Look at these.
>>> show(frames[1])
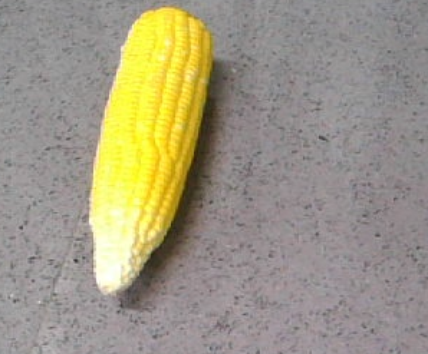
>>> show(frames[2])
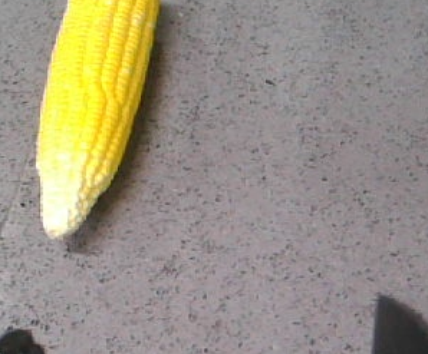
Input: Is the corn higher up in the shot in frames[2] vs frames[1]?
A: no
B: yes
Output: B
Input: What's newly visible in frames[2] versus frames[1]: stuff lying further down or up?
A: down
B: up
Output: A
